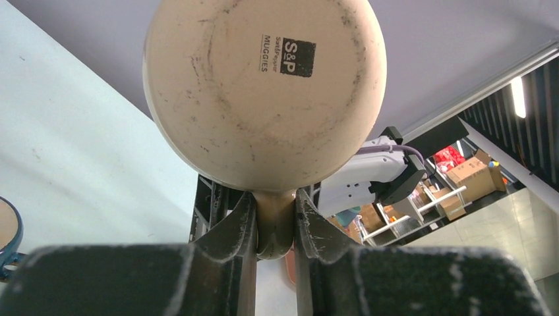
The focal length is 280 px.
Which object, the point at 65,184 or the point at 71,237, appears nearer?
the point at 71,237

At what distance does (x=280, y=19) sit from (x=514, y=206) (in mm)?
4419

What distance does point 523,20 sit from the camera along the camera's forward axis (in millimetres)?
685

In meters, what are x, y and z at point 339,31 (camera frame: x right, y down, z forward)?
(0.019, -0.042, 0.094)

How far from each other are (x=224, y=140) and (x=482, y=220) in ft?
14.29

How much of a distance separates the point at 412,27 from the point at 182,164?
0.63m

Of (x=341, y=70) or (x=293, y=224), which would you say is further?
(x=293, y=224)

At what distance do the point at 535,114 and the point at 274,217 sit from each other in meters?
3.82

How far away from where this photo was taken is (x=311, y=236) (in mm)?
84

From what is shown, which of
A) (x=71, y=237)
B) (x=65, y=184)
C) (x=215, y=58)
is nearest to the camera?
(x=215, y=58)

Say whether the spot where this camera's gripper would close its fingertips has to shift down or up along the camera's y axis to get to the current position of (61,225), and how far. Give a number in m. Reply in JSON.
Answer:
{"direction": "down", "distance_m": 0.067}

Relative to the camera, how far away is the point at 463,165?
3.57m

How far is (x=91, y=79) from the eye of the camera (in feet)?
1.82

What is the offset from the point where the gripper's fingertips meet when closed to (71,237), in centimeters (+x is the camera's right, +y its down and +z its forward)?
(-26.8, 8.3, 21.1)

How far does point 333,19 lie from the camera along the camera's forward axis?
0.09 metres

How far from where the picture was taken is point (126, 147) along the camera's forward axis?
1.760ft

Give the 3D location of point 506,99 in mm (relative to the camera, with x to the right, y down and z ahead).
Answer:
(2475, -653, 3088)

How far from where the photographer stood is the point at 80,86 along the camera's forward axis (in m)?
0.52

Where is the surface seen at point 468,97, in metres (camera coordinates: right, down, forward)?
(0.511, -0.166, 0.770)

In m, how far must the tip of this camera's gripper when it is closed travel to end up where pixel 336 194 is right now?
0.36

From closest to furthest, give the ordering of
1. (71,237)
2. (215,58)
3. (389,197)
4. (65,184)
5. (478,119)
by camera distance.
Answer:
(215,58) → (71,237) → (65,184) → (389,197) → (478,119)

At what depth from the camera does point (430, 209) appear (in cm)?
372.2

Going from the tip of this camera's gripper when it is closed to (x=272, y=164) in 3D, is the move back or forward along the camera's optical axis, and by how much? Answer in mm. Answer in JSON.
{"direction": "back", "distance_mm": 49}

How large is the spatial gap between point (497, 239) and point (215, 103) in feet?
14.93

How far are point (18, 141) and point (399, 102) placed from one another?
0.80m

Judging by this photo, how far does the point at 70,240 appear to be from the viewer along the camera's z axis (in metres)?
0.36
